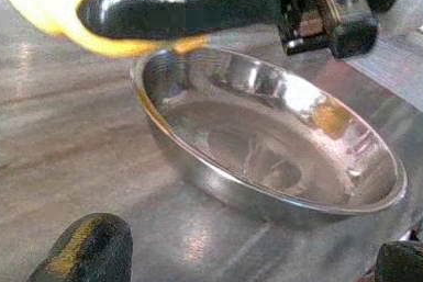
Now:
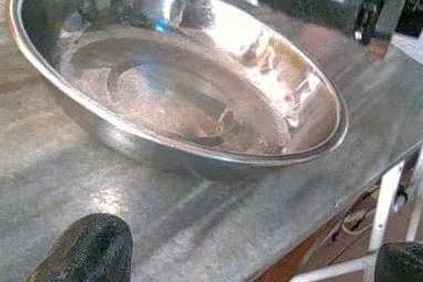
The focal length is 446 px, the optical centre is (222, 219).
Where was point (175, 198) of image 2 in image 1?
[214, 266]
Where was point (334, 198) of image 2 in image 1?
[363, 260]
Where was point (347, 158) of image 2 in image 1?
[373, 219]
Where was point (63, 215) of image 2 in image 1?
out of view
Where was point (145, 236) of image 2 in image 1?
out of view
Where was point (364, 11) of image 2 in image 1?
moved
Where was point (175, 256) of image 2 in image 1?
out of view
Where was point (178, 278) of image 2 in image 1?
out of view
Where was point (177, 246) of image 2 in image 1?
out of view
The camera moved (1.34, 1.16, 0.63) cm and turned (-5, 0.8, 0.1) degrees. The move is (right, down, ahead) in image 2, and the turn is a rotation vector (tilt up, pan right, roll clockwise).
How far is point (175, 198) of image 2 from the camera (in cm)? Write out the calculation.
In image 1: (214, 266)
Lens distortion: small
Without the rotation = (214, 266) rotated by (5, -0.8, -0.1) degrees = (208, 227)
Shift in x = 208 - 175 = 33 px
Pixels from centre = 208 - 222 = -14 px
Depth = (focal length · move right - pixels from centre · move ahead) / shift = (446 · 1.34 - (-14) · 0.63) / 33 = (597.64 - (-8.82)) / 33 = 606.46 / 33 = 18.4 cm
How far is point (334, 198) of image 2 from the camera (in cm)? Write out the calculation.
In image 1: (363, 260)
Lens distortion: small
Without the rotation = (363, 260) rotated by (5, -0.8, -0.1) degrees = (356, 221)
Shift in y = 221 - 198 = 23 px
Pixels from centre = 221 - 219 = 2 px
Depth = (focal length · move down - pixels from centre · move ahead) / shift = (446 · 1.16 - 2 · 0.63) / 23 = (517.36 - 1.26) / 23 = 516.1 / 23 = 22.4 cm
